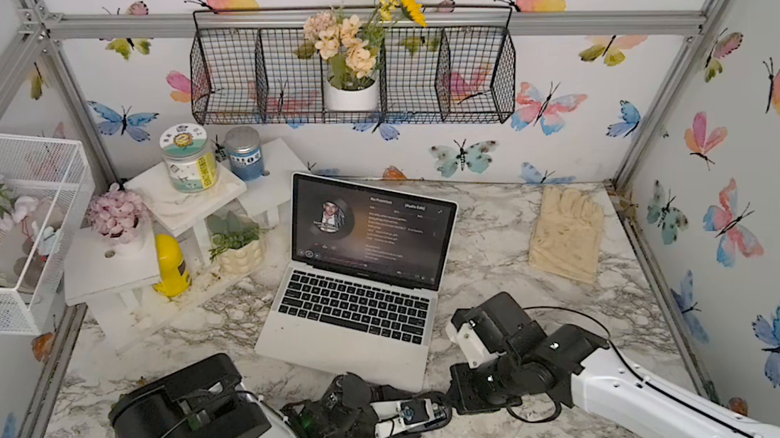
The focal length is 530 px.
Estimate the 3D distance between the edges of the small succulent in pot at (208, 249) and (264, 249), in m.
0.107
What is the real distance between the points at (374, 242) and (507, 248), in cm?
30.9
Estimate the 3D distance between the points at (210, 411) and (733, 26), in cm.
105.2
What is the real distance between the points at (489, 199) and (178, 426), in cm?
90.3
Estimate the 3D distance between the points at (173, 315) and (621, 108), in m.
1.002
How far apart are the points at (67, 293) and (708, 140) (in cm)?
115.8
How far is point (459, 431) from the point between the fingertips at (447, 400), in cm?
9.1
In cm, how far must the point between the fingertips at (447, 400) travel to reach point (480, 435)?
11.0
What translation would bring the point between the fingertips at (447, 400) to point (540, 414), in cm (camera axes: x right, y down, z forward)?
17.0, 4.6, 6.9
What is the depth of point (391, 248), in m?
0.996
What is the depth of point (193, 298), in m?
1.028
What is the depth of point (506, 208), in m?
1.192
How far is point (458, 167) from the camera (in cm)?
124.1
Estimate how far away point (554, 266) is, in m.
1.083
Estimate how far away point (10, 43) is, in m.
0.906
